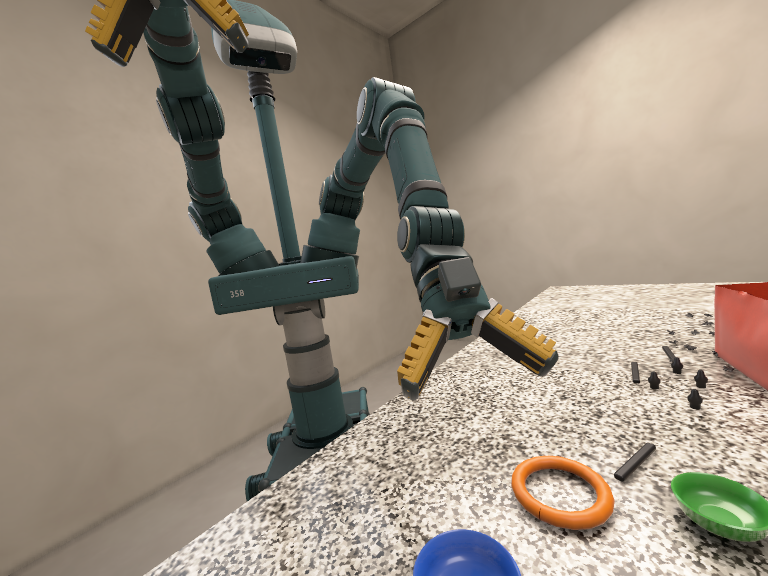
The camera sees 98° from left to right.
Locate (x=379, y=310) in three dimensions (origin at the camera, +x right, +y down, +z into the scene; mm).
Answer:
(-40, 201, 2958)

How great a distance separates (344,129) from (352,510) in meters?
2.775

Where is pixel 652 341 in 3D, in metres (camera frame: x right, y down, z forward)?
(0.624, 0.124, 0.770)

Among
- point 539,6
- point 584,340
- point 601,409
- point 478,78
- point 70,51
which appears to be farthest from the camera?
point 478,78

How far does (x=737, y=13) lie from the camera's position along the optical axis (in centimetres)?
175.7

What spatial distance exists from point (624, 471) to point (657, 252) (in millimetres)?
2363

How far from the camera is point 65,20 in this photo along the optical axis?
4.788 ft

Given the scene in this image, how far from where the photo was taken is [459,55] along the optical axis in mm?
2730

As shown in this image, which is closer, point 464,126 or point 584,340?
point 584,340

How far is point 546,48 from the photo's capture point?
2334mm

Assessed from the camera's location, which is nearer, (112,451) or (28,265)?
(28,265)

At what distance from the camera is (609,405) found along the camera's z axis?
545mm

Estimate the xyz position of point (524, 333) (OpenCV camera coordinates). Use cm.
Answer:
(13.2, 4.3, 31.2)

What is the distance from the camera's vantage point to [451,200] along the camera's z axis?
3034 millimetres

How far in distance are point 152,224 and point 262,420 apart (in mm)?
1305

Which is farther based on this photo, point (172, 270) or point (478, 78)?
point (478, 78)

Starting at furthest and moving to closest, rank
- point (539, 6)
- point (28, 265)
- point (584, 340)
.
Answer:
point (539, 6)
point (28, 265)
point (584, 340)

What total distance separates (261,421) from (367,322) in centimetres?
111.9

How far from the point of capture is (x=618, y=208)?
7.385ft

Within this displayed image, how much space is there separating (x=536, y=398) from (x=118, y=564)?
1703 mm

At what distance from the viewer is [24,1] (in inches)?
53.85

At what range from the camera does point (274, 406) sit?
7.131 ft

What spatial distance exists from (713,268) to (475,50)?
7.451ft
